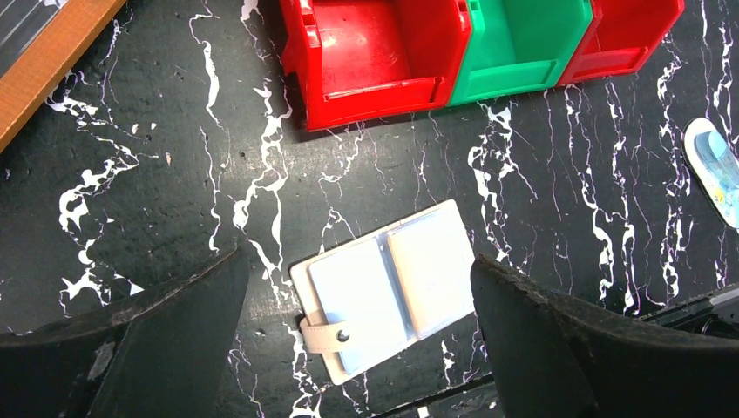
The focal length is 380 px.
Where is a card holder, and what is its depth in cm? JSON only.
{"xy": [383, 287], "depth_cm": 31.0}
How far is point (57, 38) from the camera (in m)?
0.224
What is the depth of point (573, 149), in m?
0.399
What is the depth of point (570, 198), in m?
0.395
